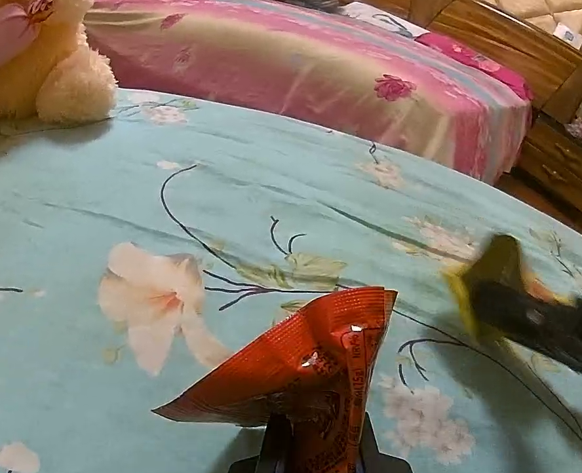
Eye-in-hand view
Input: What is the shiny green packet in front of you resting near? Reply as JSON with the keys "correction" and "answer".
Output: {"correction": "The shiny packet is red-orange, not green.", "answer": "It is near a light blue floral fabric."}
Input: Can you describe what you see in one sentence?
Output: I see a shiny red-orange packet in front of a light blue floral fabric, with part of a fluffy plush toy at the upper left, a pink floral fabric behind and a blurry dark object at the right.
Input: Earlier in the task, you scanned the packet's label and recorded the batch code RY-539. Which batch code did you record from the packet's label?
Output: I recorded the batch code RY-539.
Input: What is the distance between the camera and the bedspread at <246, 202>? Roughly is fine. Spell it out.
Output: two hundred twenty-seven millimetres
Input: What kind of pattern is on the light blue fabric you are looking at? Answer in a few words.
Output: Pale flowers with dark, curling stems
Input: Which object lies further away from the lens, pixel <471, 211> or pixel <498, 149>?
Output: pixel <498, 149>
Input: Is pixel <442, 201> located more distant from the camera compared to pixel <294, 248>?
Output: yes
